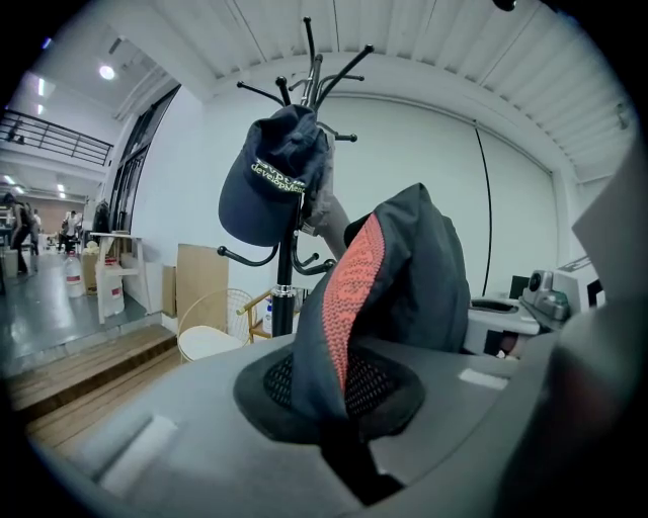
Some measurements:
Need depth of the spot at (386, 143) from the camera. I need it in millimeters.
around 1036 millimeters
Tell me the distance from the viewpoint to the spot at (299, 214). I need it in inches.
around 11.8 inches
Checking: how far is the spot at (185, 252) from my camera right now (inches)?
around 42.0 inches
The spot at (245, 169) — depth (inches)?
around 7.2 inches
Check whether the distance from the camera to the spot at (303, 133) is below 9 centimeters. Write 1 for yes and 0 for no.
0
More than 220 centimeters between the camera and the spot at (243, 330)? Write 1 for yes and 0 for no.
0
